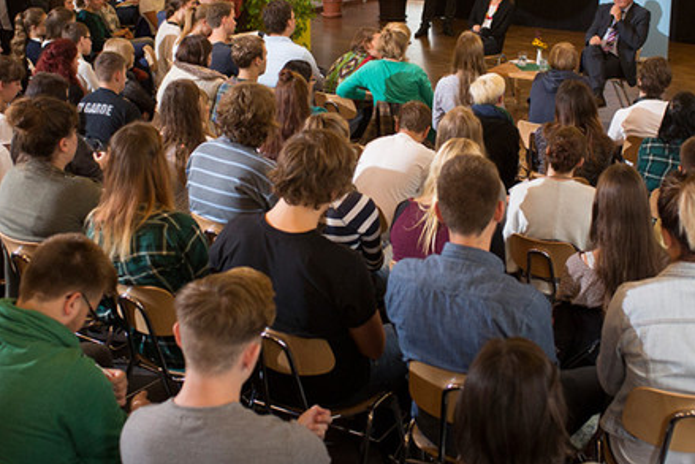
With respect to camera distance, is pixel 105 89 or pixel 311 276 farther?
pixel 105 89

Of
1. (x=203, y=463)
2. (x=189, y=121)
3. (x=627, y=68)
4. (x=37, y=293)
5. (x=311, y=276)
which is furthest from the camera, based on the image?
(x=627, y=68)

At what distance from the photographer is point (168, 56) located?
7608 mm

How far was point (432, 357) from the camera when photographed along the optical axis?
2.92 m

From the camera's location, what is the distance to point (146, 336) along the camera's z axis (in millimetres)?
3562

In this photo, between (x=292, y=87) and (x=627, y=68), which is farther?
(x=627, y=68)

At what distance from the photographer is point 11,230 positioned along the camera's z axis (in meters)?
3.82

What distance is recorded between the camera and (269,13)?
6.80m

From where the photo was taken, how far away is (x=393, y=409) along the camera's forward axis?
3382mm

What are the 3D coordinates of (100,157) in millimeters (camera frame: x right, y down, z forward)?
(-1294, -390, 4872)

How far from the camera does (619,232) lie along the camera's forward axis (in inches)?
133

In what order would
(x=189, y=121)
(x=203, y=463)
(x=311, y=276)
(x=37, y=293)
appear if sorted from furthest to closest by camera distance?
(x=189, y=121)
(x=311, y=276)
(x=37, y=293)
(x=203, y=463)

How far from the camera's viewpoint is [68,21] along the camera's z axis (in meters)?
6.95

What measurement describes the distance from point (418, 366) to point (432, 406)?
127 millimetres

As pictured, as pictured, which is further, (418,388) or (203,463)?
(418,388)

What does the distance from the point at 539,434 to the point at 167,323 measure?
1.75m

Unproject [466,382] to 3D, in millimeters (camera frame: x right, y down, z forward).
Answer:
(262, 331, 2074)

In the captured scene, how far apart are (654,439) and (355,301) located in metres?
0.99

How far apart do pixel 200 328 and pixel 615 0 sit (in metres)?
7.32

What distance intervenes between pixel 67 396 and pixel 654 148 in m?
3.82

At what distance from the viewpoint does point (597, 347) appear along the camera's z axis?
3636mm

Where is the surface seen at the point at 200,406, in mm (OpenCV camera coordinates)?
(-333, 393, 2128)

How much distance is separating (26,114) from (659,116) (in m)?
3.93
